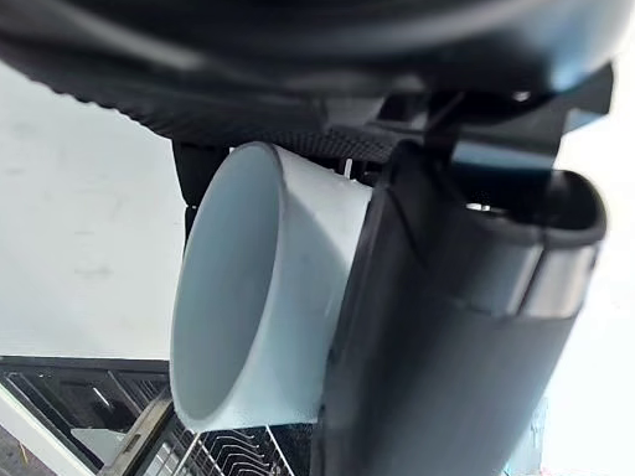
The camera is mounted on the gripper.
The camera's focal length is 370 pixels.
further back: the surface at column 447, row 0 or the surface at column 278, row 346	the surface at column 278, row 346
dist the surface at column 318, row 399 to the surface at column 278, row 346	1.7cm
the surface at column 102, row 119 depth from viewpoint	23.6cm
foreground pick, the surface at column 318, row 399 vs the surface at column 569, row 329	the surface at column 569, row 329
